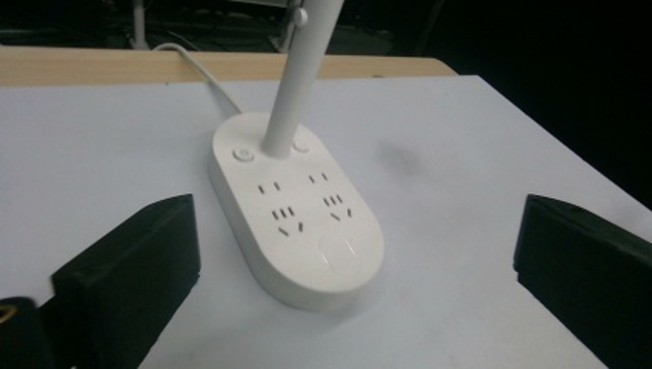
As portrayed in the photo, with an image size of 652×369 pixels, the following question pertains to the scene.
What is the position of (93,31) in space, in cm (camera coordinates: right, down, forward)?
(-96.5, -63.5, 136.9)

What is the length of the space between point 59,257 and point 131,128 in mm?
122

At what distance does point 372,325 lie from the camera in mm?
238

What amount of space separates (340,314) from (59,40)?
1.67m

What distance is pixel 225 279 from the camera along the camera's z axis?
22.3cm

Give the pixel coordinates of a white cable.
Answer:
(209, 77)

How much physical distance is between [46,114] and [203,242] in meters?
0.17

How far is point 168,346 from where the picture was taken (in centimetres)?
18.7

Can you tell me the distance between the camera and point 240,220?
0.750 ft

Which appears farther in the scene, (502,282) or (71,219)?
(502,282)

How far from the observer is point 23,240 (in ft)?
0.65

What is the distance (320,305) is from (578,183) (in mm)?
477

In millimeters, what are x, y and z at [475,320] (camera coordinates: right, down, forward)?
(122, 111, 271)

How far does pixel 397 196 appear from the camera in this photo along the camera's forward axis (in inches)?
13.36

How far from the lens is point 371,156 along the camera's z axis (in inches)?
14.50

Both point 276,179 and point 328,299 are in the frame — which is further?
point 276,179

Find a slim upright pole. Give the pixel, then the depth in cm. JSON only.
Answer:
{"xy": [297, 85], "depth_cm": 22.2}

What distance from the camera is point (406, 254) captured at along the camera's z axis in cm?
29.3

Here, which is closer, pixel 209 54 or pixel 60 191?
pixel 60 191
